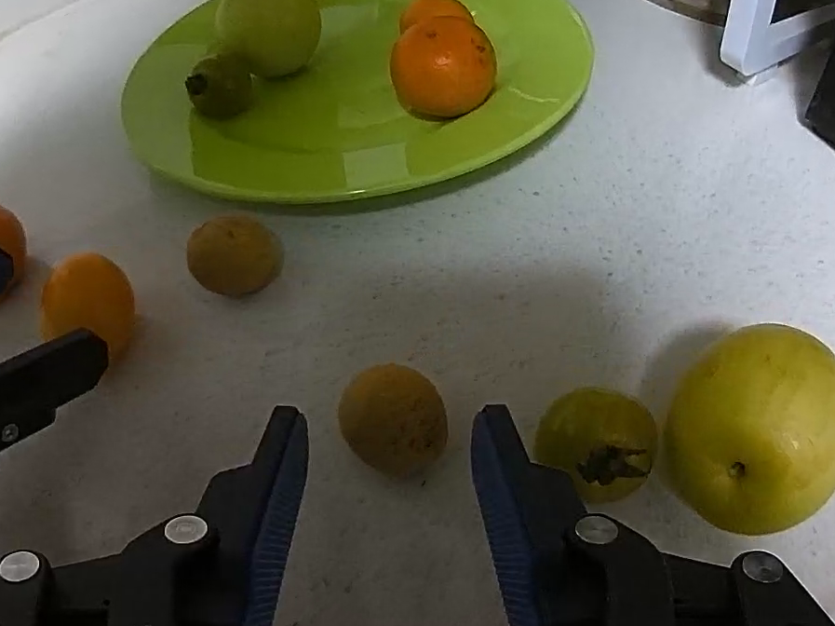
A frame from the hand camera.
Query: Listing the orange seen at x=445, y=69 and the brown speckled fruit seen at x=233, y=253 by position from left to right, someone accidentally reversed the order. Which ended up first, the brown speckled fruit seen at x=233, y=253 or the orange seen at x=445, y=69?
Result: The orange
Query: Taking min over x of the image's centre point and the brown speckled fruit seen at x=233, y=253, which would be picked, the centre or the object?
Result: The object
